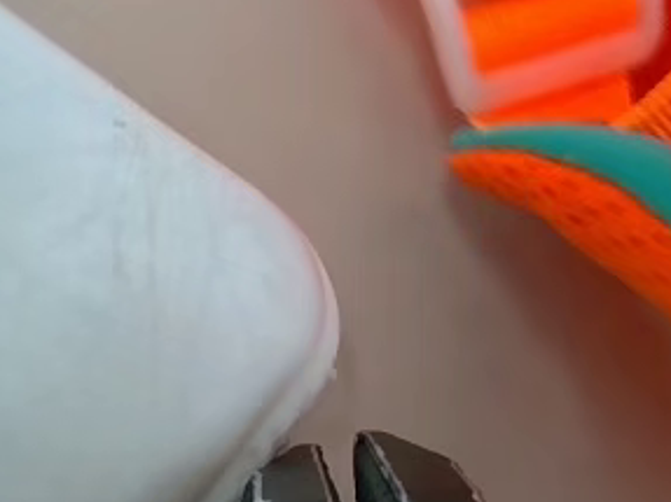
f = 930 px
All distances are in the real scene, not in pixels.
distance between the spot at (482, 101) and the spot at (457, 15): 0.011 m
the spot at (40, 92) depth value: 0.101 m
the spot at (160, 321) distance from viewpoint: 0.092 m
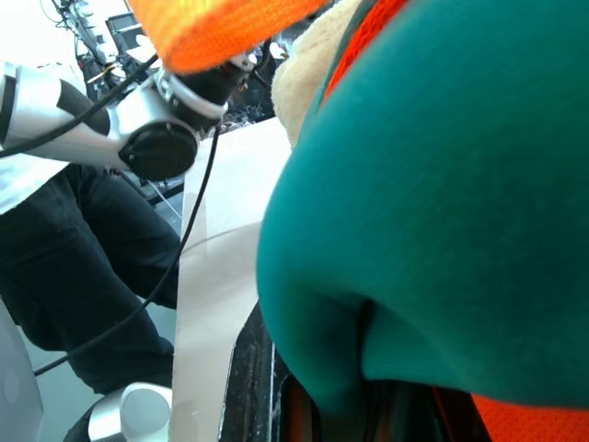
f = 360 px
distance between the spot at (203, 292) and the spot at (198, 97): 0.184 m
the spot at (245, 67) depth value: 0.308 m
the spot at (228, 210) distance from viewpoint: 0.473 m
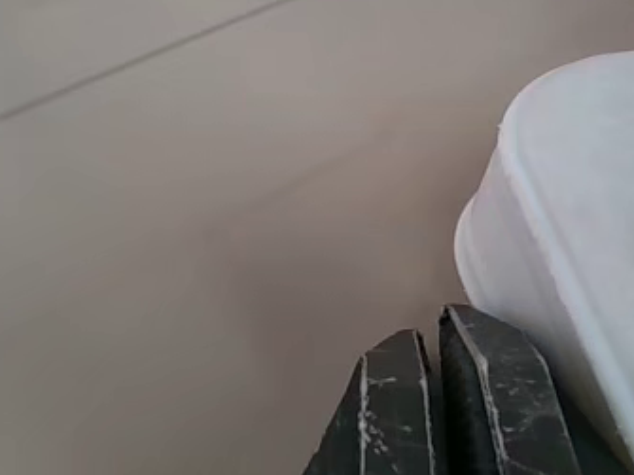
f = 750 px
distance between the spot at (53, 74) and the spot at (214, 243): 0.051 m
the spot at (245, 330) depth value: 0.108 m
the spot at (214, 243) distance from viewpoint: 0.119 m
